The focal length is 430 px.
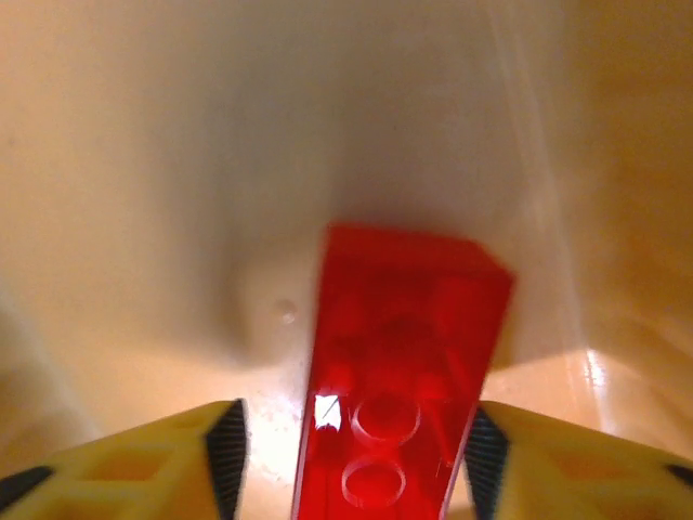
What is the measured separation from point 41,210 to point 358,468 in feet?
0.290

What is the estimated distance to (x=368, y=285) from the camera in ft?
0.229

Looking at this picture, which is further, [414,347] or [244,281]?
[244,281]

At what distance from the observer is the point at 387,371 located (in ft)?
0.239

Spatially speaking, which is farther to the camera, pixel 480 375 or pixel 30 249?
pixel 30 249

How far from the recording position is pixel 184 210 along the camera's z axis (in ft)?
0.304

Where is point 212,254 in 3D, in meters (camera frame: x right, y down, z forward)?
(-0.031, -0.002, 0.096)

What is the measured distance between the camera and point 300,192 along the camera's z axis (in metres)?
0.089

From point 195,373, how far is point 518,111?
9.5 centimetres

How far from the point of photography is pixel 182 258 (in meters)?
0.097

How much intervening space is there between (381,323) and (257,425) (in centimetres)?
6.1

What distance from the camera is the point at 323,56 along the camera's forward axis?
8.0cm

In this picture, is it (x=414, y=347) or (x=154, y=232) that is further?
(x=154, y=232)

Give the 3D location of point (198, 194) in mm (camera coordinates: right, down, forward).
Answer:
(-32, -15, 91)

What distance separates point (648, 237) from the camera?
7.7 centimetres

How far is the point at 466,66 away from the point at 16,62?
8.9 cm

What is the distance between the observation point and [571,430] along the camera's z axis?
7.3cm
